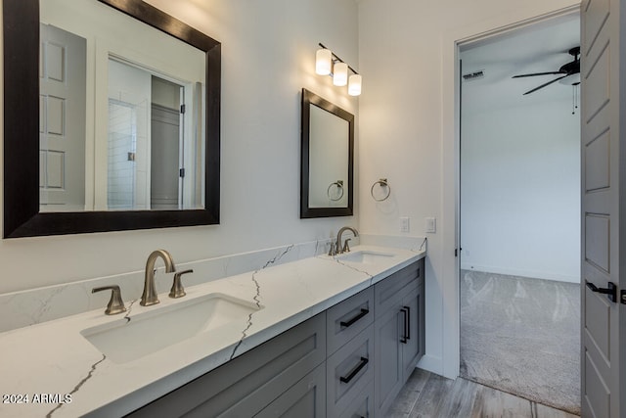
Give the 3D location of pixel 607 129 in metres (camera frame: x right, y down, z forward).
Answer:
(1.17, -0.31, 1.15)

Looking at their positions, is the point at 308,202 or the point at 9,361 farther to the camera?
the point at 308,202

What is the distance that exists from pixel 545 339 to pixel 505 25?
2.58 metres

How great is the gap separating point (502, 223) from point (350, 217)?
377 centimetres

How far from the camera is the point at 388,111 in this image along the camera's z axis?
7.66 ft

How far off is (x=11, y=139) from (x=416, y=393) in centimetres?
233

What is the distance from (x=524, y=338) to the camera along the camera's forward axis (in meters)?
2.60

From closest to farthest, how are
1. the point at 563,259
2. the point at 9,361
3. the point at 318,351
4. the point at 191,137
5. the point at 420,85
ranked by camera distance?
the point at 9,361 < the point at 318,351 < the point at 191,137 < the point at 420,85 < the point at 563,259

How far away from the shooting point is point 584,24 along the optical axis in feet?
4.88

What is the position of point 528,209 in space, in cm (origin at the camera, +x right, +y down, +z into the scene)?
(344, 2, 462)

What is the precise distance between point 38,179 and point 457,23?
252cm

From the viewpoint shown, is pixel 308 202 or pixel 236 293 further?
pixel 308 202

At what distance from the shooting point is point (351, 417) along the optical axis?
1.25m

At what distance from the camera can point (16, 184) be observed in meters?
0.84

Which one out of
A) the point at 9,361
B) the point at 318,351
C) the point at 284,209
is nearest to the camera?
the point at 9,361

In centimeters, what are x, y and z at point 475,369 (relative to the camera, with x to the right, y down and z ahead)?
(119, 117, 212)

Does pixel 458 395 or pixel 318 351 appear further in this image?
pixel 458 395

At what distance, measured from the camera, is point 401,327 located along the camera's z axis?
5.74 ft

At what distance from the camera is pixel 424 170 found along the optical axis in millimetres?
2170

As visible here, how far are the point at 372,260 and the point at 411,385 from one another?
864 mm

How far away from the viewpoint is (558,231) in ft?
14.5

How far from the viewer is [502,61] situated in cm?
329

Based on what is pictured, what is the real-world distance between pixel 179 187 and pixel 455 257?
5.97ft
